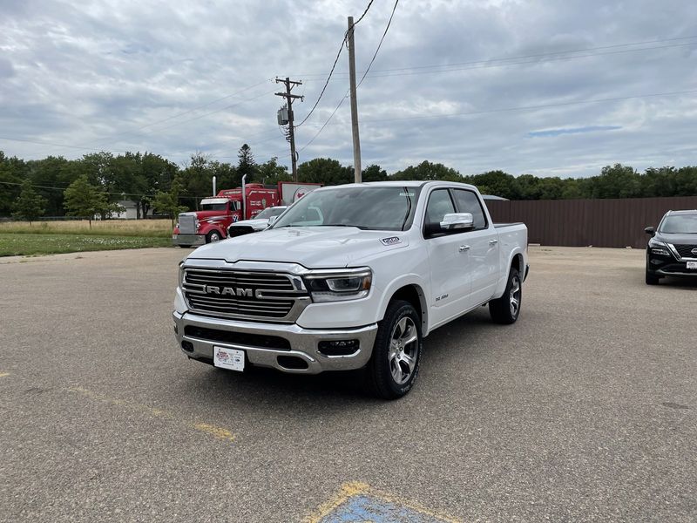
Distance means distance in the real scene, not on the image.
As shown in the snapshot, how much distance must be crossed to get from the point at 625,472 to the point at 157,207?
5970 cm

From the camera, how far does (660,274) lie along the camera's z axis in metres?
10.4

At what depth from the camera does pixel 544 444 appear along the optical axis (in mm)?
3297

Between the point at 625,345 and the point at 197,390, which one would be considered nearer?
the point at 197,390

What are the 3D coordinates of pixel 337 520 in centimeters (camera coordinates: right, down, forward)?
(-5, 127, 251)

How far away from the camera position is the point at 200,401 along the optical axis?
4.11 m

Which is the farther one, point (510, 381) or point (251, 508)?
point (510, 381)

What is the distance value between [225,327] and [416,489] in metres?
1.80

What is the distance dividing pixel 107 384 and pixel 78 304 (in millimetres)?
4654

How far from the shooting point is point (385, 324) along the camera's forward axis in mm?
3889

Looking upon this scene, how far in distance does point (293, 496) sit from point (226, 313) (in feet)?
5.17

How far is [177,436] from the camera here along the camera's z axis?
3.47m

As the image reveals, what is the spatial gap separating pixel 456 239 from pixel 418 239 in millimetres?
792

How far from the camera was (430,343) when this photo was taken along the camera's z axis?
235 inches

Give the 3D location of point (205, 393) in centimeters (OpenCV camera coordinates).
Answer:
(-120, 110, 429)

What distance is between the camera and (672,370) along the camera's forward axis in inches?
191

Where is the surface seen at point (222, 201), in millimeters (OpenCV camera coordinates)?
(-6211, -2945, 25359)

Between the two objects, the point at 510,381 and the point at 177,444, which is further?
the point at 510,381

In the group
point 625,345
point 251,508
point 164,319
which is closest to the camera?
point 251,508

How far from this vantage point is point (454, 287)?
507 centimetres

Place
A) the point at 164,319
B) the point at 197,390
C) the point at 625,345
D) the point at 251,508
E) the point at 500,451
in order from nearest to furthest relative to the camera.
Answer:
the point at 251,508 → the point at 500,451 → the point at 197,390 → the point at 625,345 → the point at 164,319

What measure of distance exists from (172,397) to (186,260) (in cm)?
113

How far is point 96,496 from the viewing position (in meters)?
2.72
